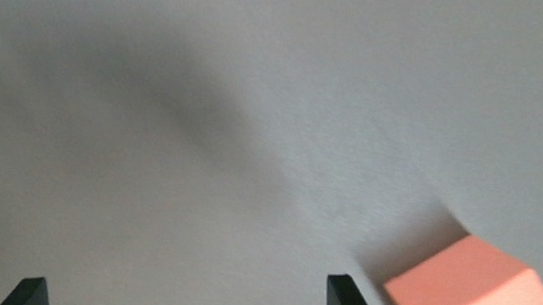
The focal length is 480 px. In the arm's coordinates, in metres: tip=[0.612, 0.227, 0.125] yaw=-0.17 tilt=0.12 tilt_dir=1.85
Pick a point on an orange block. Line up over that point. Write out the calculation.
Orange block: at (471, 298)
Spot straight below the gripper: (212, 205)
Error right in the image ≈ 0.134 m
Error up in the image ≈ -0.038 m
Image right, in the arm's axes = (cos(yaw), sin(yaw)) = (cos(-0.17), sin(-0.17)) = (0.986, -0.169)
Image up, in the arm's axes = (-sin(yaw), cos(yaw)) = (0.169, 0.986)
Move = error right · image right + error up · image up = 0.134 · (0.986, -0.169) + (-0.038) · (0.169, 0.986) = (0.126, -0.060) m
Goal = tip + move = (0.612, 0.227) + (0.126, -0.060) = (0.738, 0.167) m
Distance to move = √(0.126² + (-0.060)²) = 0.140 m
Lined up before the move (within 0.02 m)? 0.140 ≥ 0.02, so no
